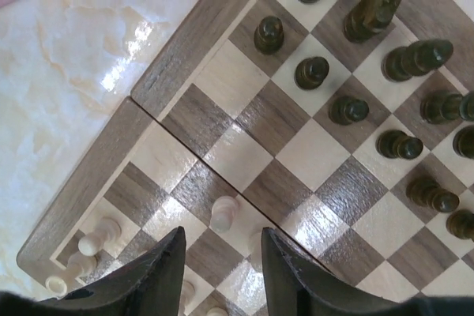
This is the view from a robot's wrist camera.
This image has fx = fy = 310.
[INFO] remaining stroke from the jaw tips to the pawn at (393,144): 1.4 in
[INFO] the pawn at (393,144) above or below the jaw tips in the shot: above
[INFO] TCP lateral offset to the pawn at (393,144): right by 3.3 in
